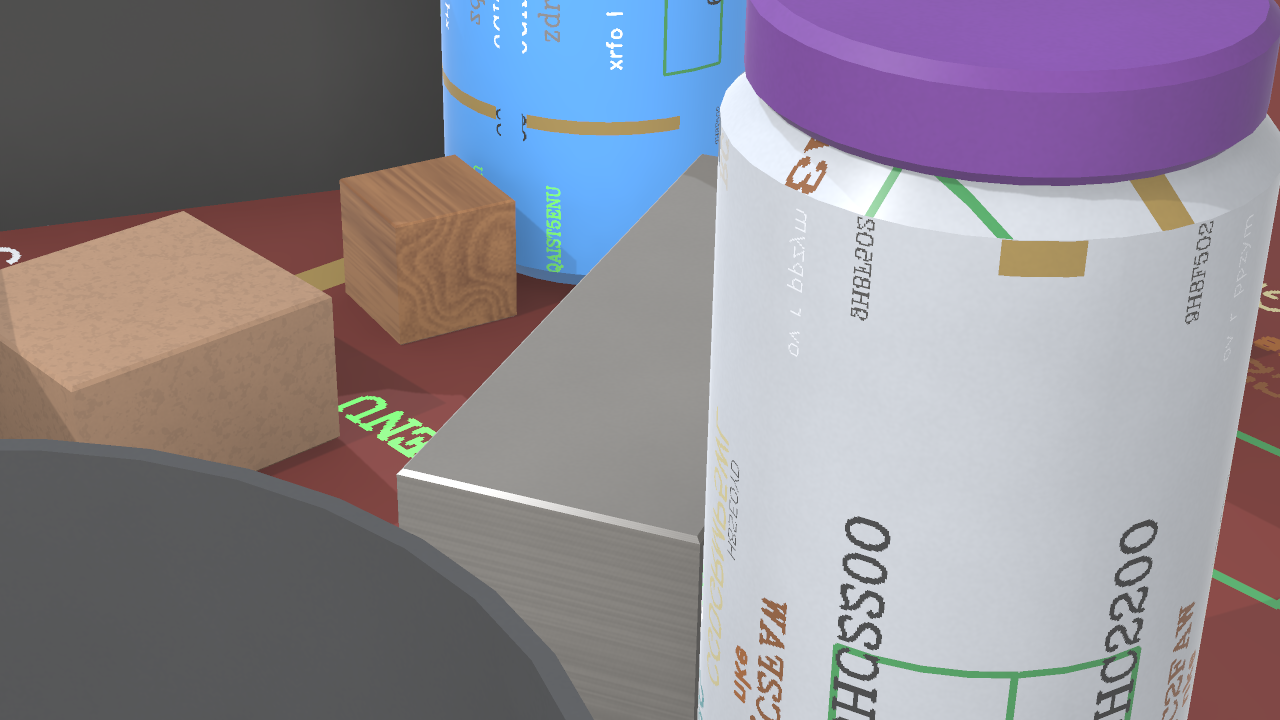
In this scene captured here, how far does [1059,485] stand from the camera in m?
0.281

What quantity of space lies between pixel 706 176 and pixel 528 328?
7.5 cm

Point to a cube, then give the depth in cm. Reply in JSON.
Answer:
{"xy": [429, 248], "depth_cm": 51.0}

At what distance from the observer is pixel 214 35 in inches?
22.23

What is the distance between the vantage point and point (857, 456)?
0.934 feet

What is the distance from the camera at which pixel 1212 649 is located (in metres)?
0.415

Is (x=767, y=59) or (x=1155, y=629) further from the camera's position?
(x=1155, y=629)

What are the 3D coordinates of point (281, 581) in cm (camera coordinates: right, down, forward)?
(-4.8, 3.0, 28.8)

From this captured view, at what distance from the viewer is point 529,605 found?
0.366 meters

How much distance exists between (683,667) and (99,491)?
11.0 cm

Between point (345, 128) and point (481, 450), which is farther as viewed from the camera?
point (345, 128)

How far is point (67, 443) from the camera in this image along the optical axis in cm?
29.2

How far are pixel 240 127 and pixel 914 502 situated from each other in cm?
33.8

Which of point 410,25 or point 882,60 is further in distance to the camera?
point 410,25

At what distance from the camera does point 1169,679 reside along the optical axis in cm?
31.0

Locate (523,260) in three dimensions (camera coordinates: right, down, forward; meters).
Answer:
(-0.029, -0.025, 0.542)

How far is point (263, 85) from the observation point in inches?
22.66
